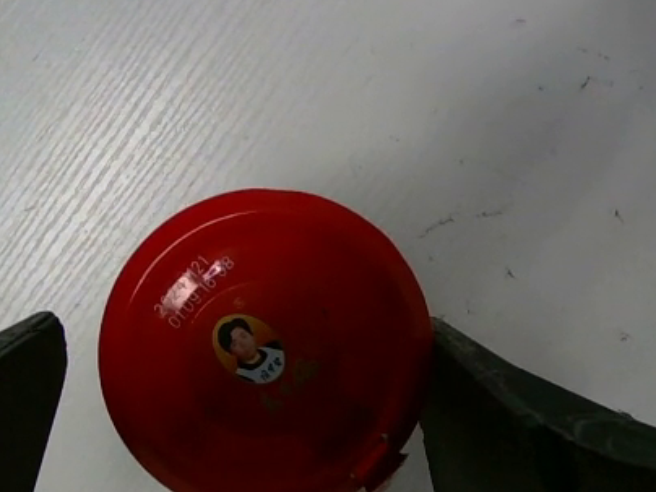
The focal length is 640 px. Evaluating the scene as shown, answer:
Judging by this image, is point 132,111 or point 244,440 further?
point 132,111

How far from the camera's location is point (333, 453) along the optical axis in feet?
0.41

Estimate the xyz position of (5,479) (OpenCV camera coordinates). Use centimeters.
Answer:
(-5.9, 4.3, 11.0)

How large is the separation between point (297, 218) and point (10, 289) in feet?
0.56

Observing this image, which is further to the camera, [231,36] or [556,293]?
[556,293]

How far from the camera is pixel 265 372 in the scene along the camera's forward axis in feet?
0.40

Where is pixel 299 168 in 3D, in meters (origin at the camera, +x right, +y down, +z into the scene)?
(-0.012, -0.031, 0.255)

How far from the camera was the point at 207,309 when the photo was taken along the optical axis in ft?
0.39

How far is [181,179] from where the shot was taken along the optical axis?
0.815 feet

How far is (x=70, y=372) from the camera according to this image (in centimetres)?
24.5

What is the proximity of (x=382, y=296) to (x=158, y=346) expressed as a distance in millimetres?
44

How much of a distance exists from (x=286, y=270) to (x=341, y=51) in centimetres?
15.8

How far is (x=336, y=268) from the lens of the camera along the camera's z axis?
0.401ft

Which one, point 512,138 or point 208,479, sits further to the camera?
point 512,138

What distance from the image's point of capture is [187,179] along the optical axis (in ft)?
0.82

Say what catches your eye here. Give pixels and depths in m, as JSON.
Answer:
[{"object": "red-capped bottle", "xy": [263, 349], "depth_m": 0.121}]

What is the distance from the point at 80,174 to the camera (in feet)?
0.80
